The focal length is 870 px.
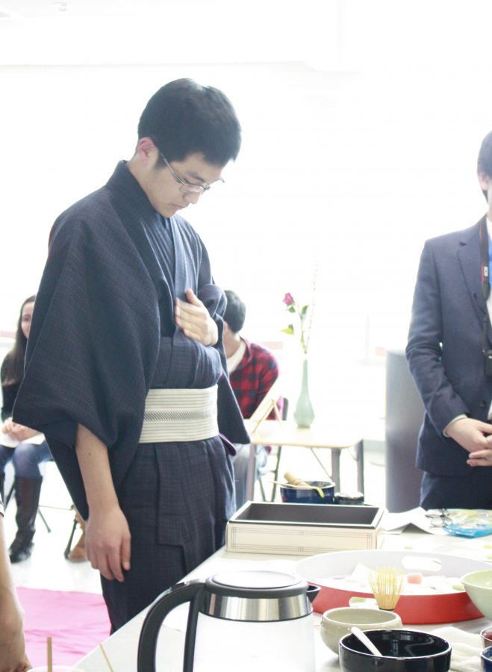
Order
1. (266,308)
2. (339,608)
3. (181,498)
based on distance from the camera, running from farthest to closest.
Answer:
(266,308)
(181,498)
(339,608)

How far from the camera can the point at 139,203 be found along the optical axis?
62.5 inches

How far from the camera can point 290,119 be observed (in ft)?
20.7

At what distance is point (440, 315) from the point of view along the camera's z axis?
2.17m

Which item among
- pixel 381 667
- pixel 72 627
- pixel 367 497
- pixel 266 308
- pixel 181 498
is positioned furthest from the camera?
pixel 266 308

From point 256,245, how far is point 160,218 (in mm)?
4754

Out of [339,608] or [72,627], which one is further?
[72,627]

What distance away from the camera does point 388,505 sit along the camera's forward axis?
3682 millimetres

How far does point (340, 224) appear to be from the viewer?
248 inches

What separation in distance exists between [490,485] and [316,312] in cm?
432

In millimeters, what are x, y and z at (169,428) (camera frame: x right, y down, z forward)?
(-135, 162, 1533)

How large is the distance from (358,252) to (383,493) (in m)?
1.76

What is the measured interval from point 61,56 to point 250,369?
3.36m

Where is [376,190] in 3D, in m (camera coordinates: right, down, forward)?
(0.94, -1.04, 6.23)

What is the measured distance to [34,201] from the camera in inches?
259

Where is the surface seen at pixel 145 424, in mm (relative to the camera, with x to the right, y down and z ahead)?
(-175, 154, 1515)

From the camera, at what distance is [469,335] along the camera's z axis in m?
2.09

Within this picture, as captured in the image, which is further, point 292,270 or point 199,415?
point 292,270

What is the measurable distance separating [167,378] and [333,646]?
0.66 metres

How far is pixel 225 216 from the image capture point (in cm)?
640

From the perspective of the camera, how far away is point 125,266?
151 centimetres

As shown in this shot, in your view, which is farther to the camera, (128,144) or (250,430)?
(128,144)

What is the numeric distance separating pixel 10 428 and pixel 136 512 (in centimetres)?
295
